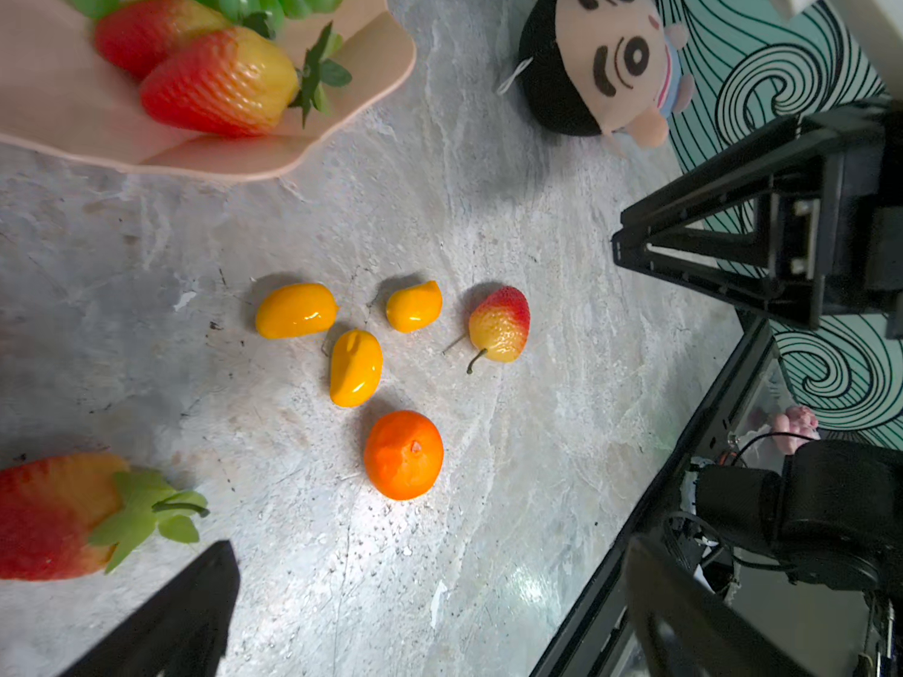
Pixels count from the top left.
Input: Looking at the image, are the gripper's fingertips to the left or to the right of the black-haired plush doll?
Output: left
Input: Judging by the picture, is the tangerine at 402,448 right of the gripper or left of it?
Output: left
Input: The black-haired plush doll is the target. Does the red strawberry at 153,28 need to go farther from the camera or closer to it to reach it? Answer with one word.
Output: farther
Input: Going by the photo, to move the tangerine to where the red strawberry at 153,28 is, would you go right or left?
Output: left
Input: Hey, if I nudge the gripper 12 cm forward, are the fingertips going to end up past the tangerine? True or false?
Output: true
